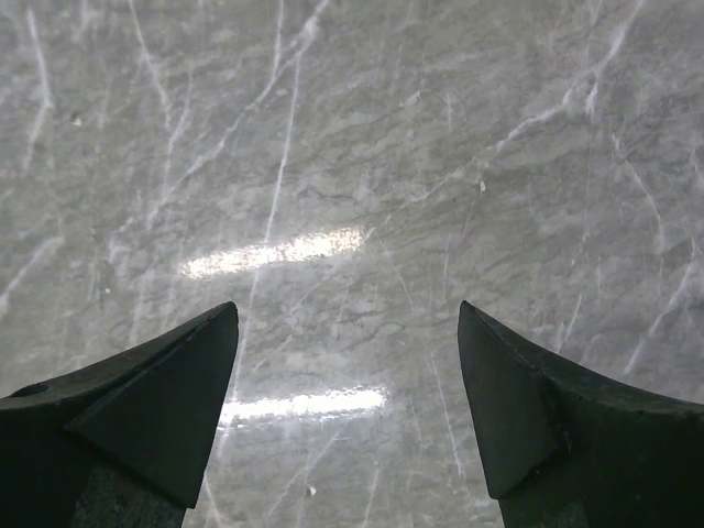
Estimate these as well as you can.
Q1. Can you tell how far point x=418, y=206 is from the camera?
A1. About 31.7 cm

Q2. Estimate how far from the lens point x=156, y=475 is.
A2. About 9.1 cm

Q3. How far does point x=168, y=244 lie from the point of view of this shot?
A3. About 36.6 cm

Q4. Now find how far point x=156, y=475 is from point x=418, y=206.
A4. About 25.7 cm

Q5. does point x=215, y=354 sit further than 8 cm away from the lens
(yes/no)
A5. Yes

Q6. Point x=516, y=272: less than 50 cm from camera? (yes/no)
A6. Yes

